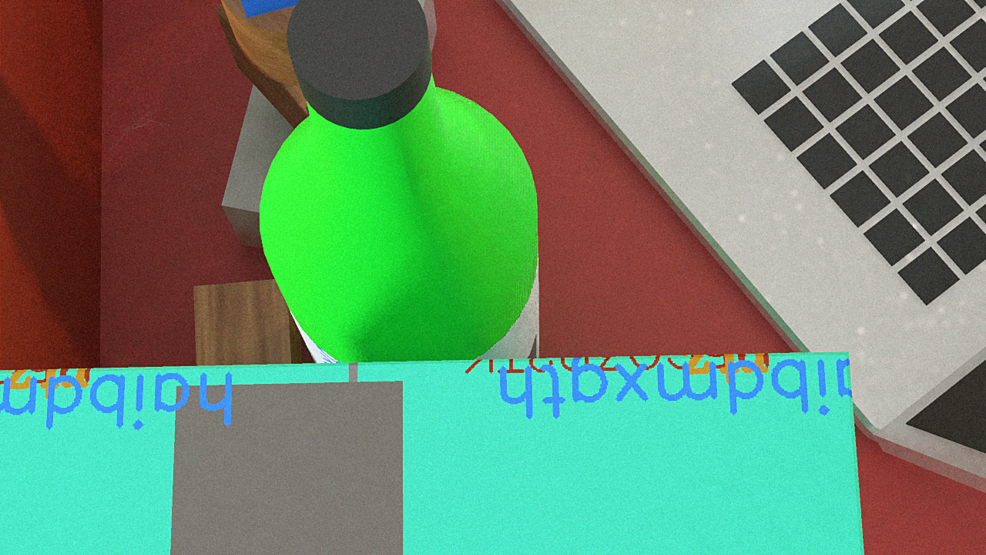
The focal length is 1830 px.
The cube at pixel column 244, row 325 appears at a camera distance of 0.65 m.
Depth-wise, of the bottle at pixel column 397, row 200 and the point at column 101, row 118, the nearer is the bottle at pixel column 397, row 200.
Of the point at column 173, row 491 and the point at column 933, row 442, the one farther from the camera is the point at column 933, row 442.
